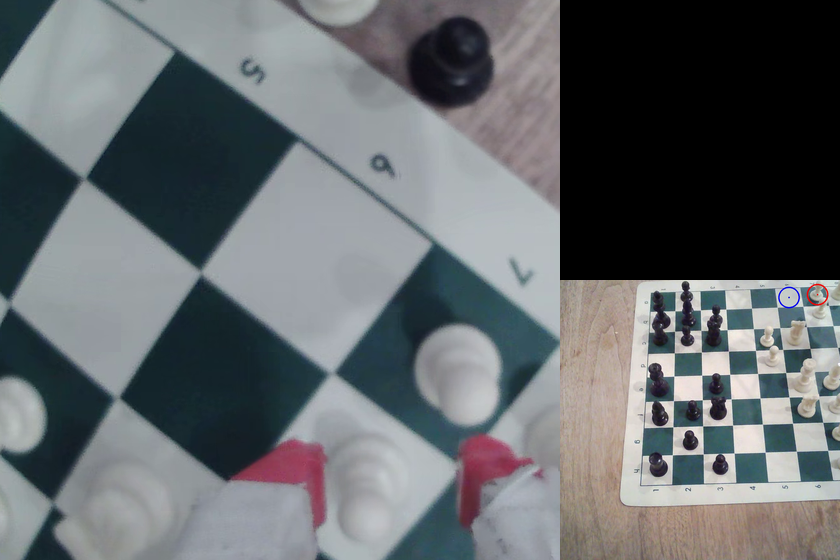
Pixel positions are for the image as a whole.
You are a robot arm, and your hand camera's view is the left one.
How far does the camera sit from the bare white square @ (325, 244)?
Options: 0.848m | 0.493m | 0.167m | 0.287m
0.167m
Teleop here, how wide is the bare white square @ (325, 244) so I can set the jaws?
Options: 0.018m | 0.037m
0.037m
At what distance from the camera does the black pawn @ (451, 60) appear?
Options: 0.137m | 0.076m
0.137m
